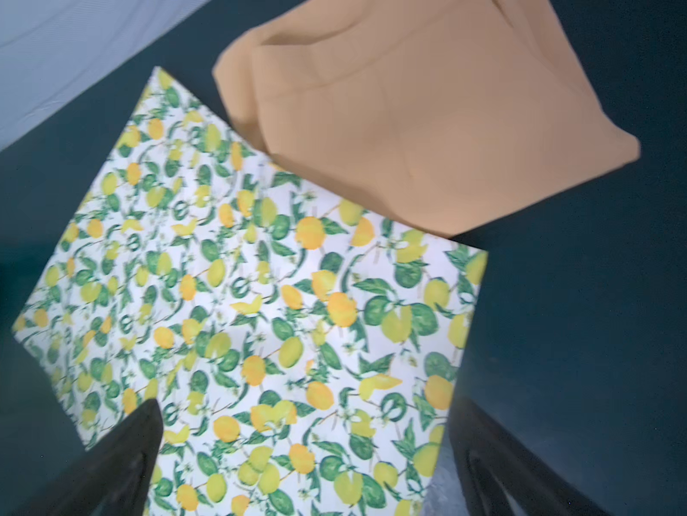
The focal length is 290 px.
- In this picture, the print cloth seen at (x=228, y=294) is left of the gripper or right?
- Pretty sure it's left.
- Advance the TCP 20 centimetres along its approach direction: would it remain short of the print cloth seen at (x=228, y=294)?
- No
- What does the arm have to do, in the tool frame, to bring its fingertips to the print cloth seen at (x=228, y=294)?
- Move 6.2 centimetres left, 6.0 centimetres down and 15.0 centimetres forward.
